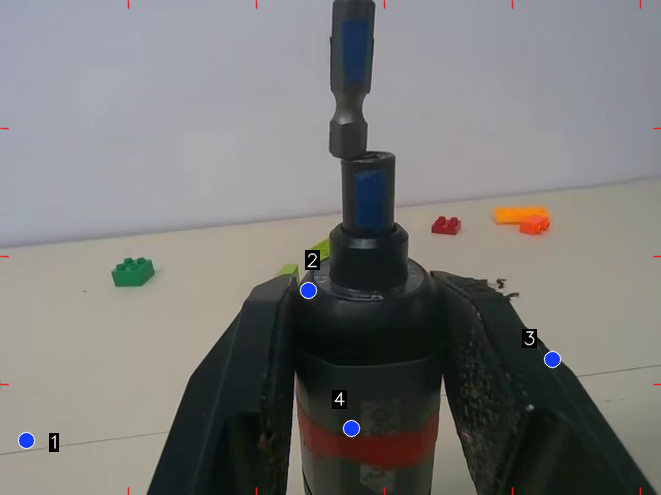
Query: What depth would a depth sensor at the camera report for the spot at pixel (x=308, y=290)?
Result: 8.6cm
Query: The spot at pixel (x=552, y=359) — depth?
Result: 6.4cm
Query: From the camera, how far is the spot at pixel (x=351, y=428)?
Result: 8.4cm
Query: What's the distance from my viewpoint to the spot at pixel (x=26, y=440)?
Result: 27.8cm
